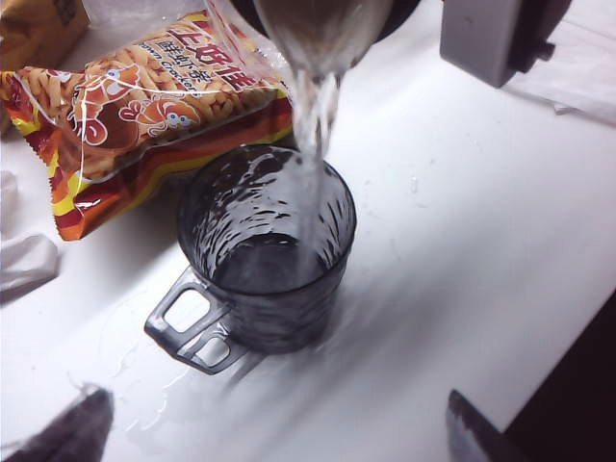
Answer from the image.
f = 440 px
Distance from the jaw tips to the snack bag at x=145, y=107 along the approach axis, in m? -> 0.188m.
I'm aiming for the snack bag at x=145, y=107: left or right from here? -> Left.
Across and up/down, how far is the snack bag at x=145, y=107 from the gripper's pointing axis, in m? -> Left 0.090m, up 0.020m.
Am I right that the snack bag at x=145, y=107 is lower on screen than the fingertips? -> No.
